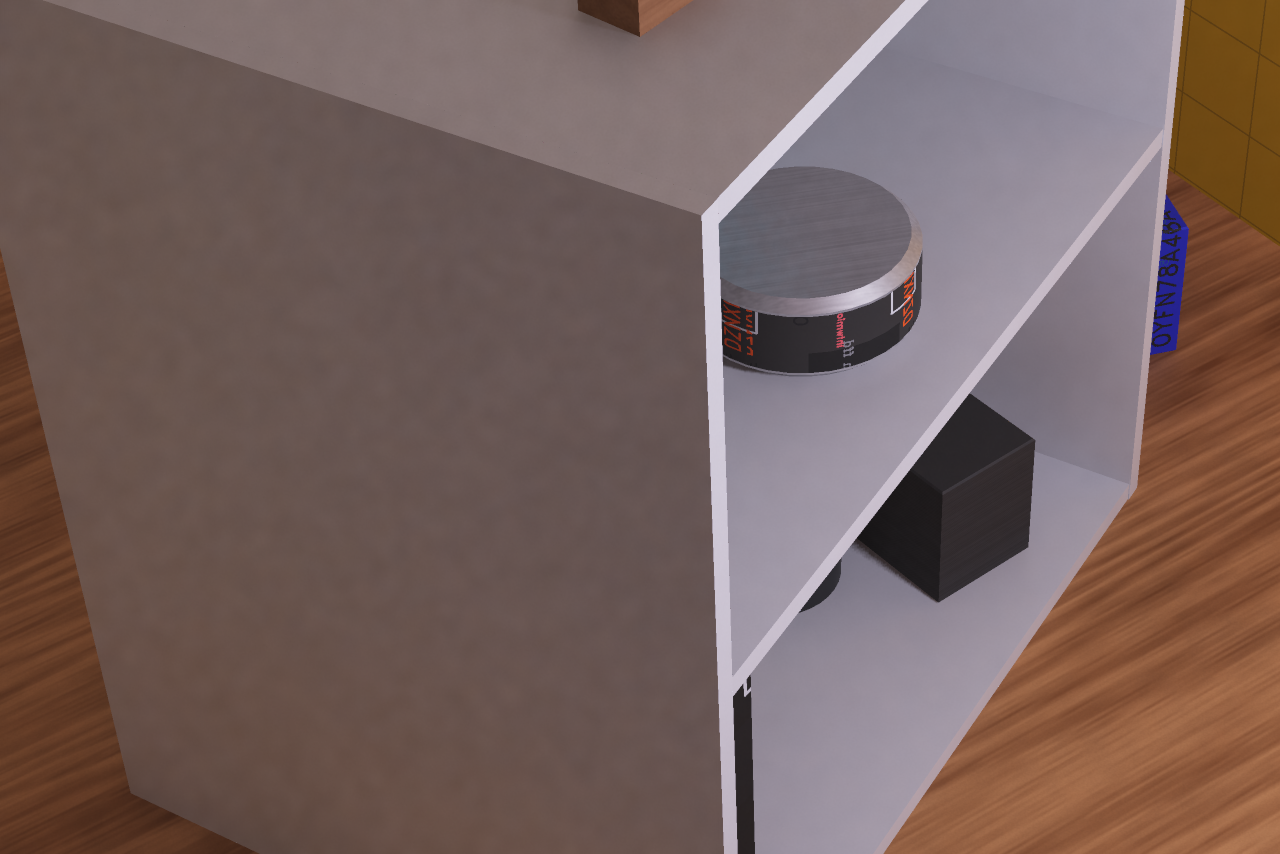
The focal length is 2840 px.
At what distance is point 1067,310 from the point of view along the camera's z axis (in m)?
1.18

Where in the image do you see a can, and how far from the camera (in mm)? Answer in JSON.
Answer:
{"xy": [817, 273], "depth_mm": 982}

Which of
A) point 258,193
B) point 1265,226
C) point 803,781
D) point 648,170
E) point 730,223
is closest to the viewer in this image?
point 648,170

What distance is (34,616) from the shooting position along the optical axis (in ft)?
3.94

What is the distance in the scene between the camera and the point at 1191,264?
1347 millimetres

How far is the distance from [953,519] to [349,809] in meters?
0.28

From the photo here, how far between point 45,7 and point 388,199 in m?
0.13

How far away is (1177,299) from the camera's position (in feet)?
4.20

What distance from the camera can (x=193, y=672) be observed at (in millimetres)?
1041

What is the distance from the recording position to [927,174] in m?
1.08

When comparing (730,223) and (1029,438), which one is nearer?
(730,223)

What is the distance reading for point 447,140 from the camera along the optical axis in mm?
795

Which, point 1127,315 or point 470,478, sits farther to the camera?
point 1127,315

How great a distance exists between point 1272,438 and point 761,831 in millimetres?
324

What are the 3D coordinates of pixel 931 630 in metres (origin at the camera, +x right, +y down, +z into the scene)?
(0.119, 0.083, 1.159)

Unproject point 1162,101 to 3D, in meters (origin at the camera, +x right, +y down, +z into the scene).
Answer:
(0.201, -0.125, 1.091)

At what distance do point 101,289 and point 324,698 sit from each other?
17.3 cm

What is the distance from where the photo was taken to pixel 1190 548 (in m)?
1.20
